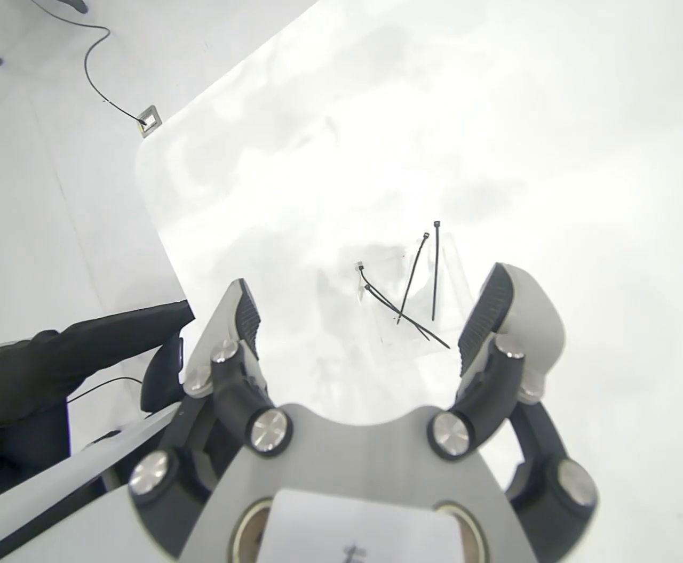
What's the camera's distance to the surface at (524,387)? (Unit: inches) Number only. 2.9
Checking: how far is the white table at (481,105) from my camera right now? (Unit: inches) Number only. 9.1
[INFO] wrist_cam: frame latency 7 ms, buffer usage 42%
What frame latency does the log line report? 7 ms
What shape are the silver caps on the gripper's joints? Round
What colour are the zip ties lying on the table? Black
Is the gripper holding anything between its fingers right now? No, the gripper is open and isn't holding anything.
